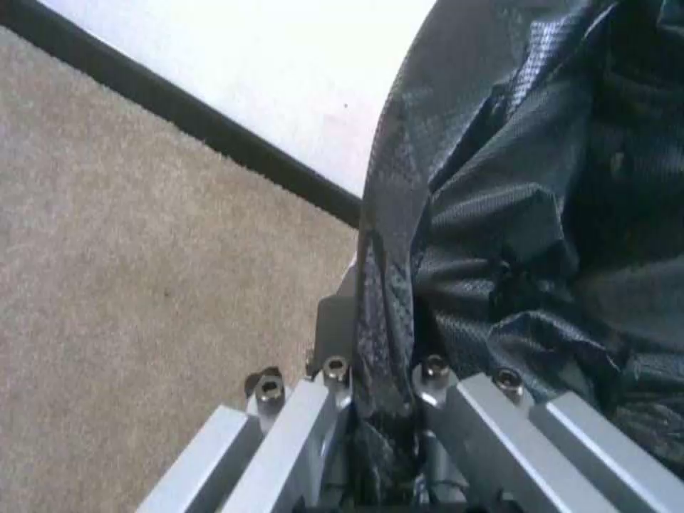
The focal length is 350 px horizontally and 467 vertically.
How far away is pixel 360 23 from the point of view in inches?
16.22

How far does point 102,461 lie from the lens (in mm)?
361

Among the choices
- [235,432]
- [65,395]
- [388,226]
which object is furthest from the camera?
[65,395]

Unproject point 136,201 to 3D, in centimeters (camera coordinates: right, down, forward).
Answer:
(-28.4, -5.9, 47.7)

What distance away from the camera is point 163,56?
0.474 meters

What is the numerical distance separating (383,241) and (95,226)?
0.471m

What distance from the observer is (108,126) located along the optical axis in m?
0.489

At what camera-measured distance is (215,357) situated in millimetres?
463

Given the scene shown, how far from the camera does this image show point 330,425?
9.1 centimetres

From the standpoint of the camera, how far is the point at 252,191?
58.0cm

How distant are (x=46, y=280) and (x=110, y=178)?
0.416 feet

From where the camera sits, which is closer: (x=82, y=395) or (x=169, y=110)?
(x=82, y=395)

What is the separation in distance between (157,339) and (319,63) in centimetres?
33.7

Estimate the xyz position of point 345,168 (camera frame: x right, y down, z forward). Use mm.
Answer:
(8, -112, 580)

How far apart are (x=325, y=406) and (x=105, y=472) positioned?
1.275 ft

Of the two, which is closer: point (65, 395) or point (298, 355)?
point (65, 395)

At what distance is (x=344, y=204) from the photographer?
634 mm

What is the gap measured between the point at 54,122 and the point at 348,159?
1.338 feet

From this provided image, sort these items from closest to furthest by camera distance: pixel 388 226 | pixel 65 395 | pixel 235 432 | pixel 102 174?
pixel 235 432, pixel 388 226, pixel 65 395, pixel 102 174

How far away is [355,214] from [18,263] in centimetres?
47.3

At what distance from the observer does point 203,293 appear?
48.3 centimetres

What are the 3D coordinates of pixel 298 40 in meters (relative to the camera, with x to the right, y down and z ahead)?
(-0.053, -0.207, 0.437)
